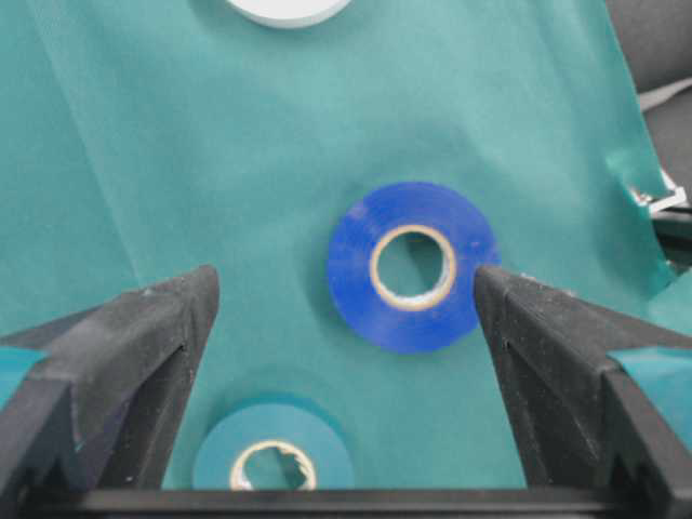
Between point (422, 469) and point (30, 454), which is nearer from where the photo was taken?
point (30, 454)

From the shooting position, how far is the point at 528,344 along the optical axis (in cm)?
12.8

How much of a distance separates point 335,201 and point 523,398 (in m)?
0.190

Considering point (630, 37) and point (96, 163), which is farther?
point (630, 37)

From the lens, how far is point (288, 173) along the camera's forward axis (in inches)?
12.36

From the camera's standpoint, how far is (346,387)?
0.323 meters

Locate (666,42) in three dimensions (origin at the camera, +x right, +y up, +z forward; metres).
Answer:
(0.282, 0.181, 0.584)

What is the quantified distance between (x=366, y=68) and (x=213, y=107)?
0.071 m

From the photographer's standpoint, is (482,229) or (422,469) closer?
(482,229)

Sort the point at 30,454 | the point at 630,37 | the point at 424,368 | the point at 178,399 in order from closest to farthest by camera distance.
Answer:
the point at 30,454, the point at 178,399, the point at 424,368, the point at 630,37

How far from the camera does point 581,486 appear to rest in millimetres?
119

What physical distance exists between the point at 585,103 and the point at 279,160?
0.459 ft

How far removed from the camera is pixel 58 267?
318 millimetres

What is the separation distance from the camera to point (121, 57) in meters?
0.310

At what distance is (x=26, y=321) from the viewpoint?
1.052 ft

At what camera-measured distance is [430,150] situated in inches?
12.29

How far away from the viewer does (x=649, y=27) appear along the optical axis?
22.91 inches

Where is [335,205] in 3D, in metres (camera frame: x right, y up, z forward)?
(0.000, 0.022, 0.315)

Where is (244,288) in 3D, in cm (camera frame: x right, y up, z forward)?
(-4.2, -1.6, 31.9)

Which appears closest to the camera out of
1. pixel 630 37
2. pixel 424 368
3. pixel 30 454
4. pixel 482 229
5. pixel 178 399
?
pixel 30 454

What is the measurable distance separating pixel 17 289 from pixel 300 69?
165 millimetres

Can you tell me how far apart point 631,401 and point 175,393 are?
8.5 centimetres

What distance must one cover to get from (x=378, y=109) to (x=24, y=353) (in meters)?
0.235
